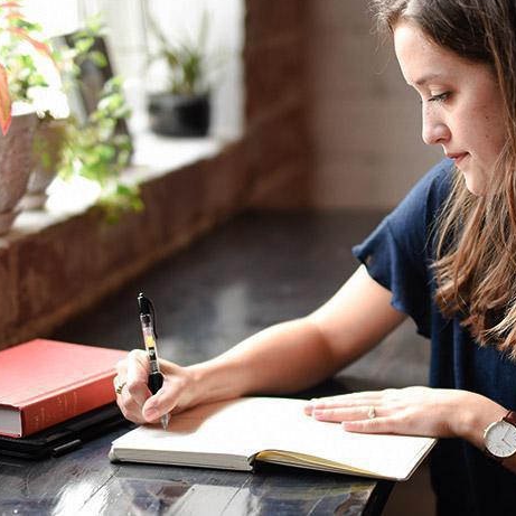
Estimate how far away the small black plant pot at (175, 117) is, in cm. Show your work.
Edges: (147, 114), (211, 114)
Physical size ≈ 16.6 cm
Size in pixels = 211 − 147 = 64 px
Focal length ≈ 1100 px
Depth = focal length × physical size / size in pixels = 1100 × 16.6 / 64 = 285.3 cm
